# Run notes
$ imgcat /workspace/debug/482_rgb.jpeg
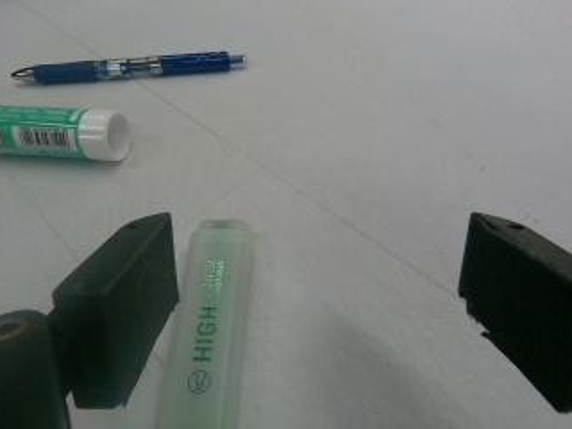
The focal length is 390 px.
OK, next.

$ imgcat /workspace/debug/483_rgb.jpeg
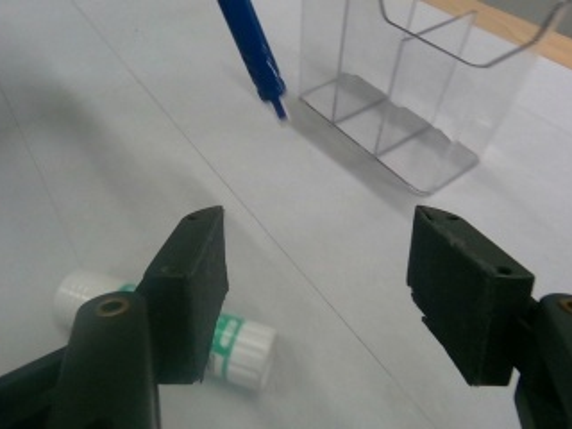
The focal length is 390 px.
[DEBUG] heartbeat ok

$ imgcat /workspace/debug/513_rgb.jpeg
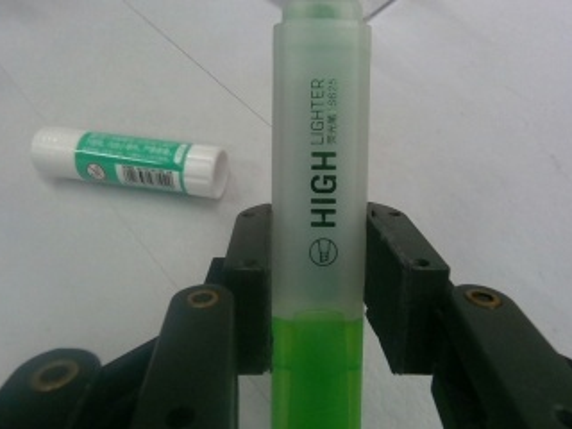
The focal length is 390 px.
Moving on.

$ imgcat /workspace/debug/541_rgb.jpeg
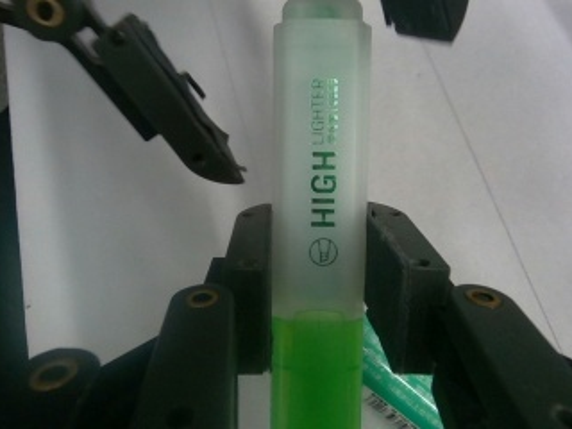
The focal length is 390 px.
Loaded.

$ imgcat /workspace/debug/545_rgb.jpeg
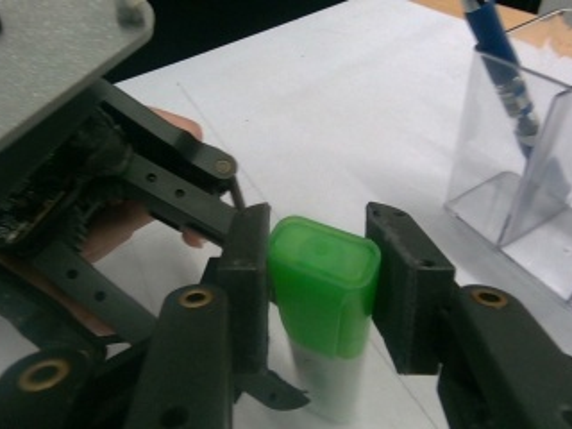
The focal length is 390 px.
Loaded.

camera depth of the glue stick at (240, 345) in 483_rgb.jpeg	15 centimeters
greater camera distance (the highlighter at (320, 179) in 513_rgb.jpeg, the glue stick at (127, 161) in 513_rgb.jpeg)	The glue stick
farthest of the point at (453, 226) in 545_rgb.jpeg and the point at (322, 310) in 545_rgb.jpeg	The point at (453, 226) in 545_rgb.jpeg
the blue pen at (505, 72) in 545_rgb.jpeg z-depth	16 centimeters
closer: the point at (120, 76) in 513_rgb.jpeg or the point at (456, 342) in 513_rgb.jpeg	The point at (456, 342) in 513_rgb.jpeg
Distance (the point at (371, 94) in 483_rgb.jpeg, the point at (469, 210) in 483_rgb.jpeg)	9 centimeters
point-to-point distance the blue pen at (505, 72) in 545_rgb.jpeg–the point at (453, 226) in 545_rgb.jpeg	10 centimeters
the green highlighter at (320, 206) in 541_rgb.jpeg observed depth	8 centimeters
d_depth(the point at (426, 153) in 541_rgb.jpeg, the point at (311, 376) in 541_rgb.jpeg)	9 centimeters
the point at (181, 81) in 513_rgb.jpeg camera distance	23 centimeters
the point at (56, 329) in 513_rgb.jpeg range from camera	18 centimeters
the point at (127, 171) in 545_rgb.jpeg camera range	12 centimeters
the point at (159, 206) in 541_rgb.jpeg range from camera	17 centimeters
